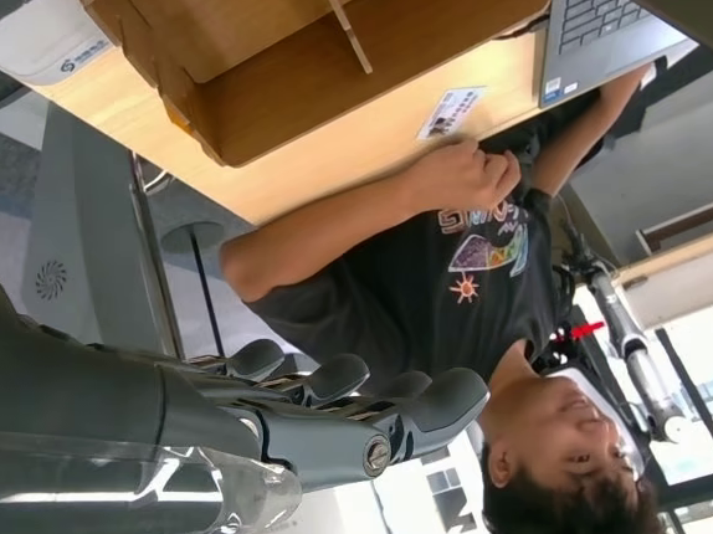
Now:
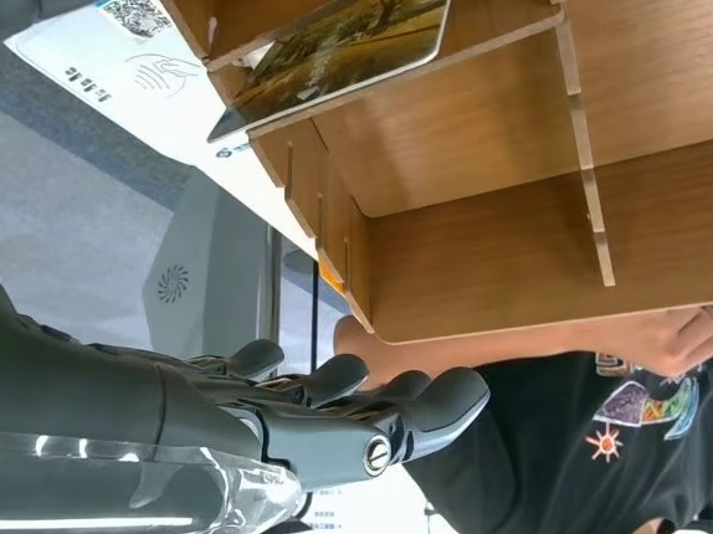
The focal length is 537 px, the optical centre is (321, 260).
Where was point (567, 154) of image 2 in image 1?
out of view
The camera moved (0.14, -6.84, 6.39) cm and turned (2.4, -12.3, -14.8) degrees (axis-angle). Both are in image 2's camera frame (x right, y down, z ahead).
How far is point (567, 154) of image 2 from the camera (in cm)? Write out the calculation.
Same point in image 1: out of view, so can't triangulate
Depth by eye ~ 19.0 cm
